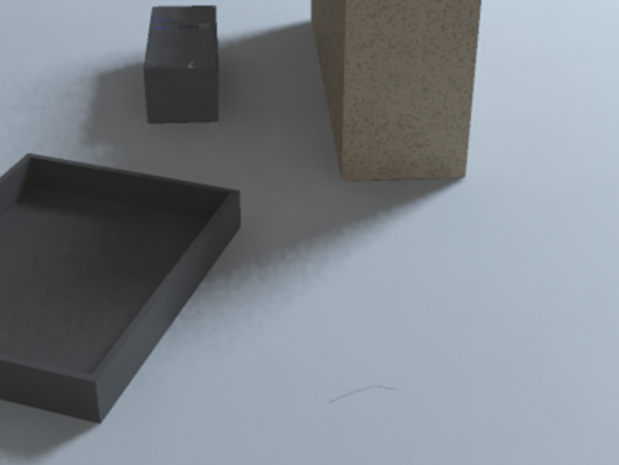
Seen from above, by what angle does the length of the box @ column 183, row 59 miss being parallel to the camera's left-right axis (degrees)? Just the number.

86

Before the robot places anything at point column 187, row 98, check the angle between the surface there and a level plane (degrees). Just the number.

90

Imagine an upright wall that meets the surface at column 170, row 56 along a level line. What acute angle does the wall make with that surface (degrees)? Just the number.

90

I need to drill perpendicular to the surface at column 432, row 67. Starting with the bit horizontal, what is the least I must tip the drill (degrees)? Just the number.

0

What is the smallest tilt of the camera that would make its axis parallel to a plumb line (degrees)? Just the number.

57

